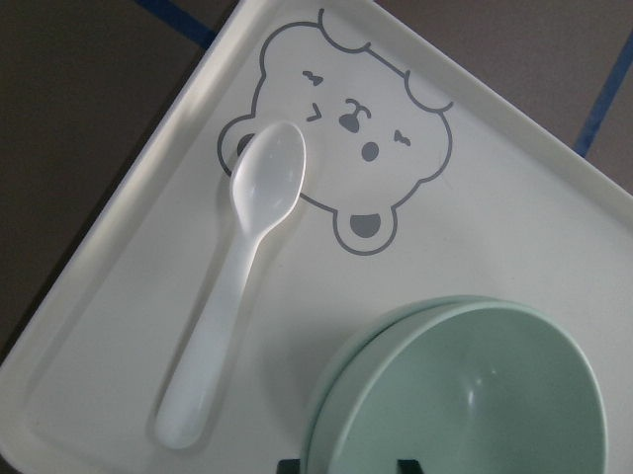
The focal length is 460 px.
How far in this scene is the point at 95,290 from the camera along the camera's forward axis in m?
0.207

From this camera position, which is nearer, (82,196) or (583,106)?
(82,196)

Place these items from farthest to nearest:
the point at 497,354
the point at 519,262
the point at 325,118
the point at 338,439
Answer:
the point at 519,262
the point at 325,118
the point at 497,354
the point at 338,439

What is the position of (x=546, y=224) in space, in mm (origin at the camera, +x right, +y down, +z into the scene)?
(130, -9, 261)

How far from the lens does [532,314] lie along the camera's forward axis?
19.0 cm

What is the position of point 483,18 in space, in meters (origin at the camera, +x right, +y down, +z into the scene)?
(0.092, -0.123, 0.255)

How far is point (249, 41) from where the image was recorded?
8.78 inches

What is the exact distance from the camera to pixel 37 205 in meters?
0.204

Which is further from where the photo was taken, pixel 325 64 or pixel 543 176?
pixel 543 176

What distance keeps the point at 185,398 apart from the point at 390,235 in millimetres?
128

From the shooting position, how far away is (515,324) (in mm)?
193

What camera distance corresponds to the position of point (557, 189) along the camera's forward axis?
26.2cm

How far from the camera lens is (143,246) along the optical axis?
213mm

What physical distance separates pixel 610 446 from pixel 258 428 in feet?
0.683

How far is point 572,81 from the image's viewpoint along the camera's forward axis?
0.267m

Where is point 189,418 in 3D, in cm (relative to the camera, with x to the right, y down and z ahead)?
(-6.0, 8.3, 21.5)

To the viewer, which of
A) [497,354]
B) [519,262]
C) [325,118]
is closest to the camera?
[497,354]

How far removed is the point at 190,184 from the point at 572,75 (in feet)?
0.739

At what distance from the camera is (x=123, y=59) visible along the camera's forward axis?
0.698ft

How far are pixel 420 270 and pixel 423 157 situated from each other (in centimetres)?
6.0

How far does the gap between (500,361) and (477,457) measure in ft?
0.147

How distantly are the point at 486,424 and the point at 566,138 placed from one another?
168 millimetres

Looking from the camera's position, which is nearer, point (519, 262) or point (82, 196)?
point (82, 196)
